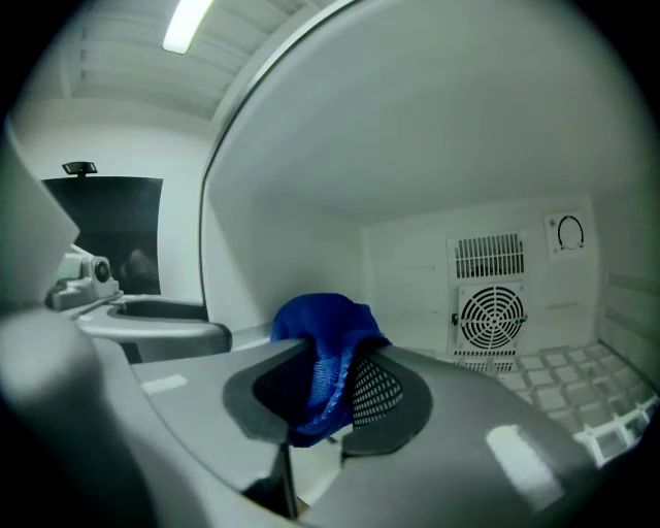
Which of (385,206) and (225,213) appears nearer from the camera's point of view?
(225,213)

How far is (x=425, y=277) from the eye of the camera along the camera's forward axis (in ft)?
0.619

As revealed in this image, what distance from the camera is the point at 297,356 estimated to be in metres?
0.078

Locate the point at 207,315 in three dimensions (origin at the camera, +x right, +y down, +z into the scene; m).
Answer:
(-0.084, 0.036, 0.085)

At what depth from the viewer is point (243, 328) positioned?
0.099 meters

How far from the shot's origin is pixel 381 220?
0.665 ft

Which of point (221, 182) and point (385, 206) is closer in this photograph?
point (221, 182)

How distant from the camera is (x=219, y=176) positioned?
77 mm

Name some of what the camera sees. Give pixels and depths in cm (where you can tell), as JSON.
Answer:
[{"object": "round fan grille", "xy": [491, 315]}, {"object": "cloth", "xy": [325, 350], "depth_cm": 9.2}]

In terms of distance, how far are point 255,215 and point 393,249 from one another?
0.179 meters

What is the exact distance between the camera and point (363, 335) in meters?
0.089

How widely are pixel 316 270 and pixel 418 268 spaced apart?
0.136 metres

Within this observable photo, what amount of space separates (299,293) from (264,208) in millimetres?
80

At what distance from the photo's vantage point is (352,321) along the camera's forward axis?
103mm

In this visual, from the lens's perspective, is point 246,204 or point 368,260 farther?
point 368,260

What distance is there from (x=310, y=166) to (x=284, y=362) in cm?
10.7

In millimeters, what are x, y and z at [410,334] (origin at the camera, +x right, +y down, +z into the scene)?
(112, 106, 198)

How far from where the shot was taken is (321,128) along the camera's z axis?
55mm
